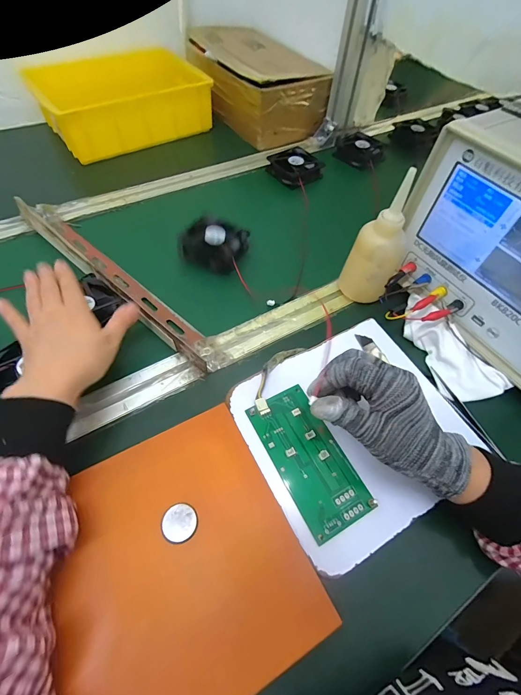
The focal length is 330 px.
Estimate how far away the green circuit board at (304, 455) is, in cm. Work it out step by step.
Opposite edges: (257, 399), (343, 531)
Physical size ~ 15.0 cm
Size in the image = sqrt((343 - 257)**2 + (531 - 399)**2) = 158 px
Distance = focal length * physical size / size in the image = 330 * 15.0 / 158 = 31.3 cm
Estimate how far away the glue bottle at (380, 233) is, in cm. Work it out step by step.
Opposite edges: (416, 168), (355, 302)
Physical size ~ 17.9 cm
Size in the image = sqrt((416 - 355)**2 + (302 - 168)**2) = 147 px
Distance = focal length * physical size / size in the image = 330 * 17.9 / 147 = 40.2 cm
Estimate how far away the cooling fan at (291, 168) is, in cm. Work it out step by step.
Opposite edges: (266, 167), (323, 167)
Physical size ~ 10.5 cm
Size in the image = 323 - 266 = 57 px
Distance = focal length * physical size / size in the image = 330 * 10.5 / 57 = 60.8 cm
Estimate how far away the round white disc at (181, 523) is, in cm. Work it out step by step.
Opposite edges: (179, 503), (179, 544)
Physical size ~ 3.4 cm
Size in the image = 544 - 503 = 41 px
Distance = focal length * physical size / size in the image = 330 * 3.4 / 41 = 27.4 cm
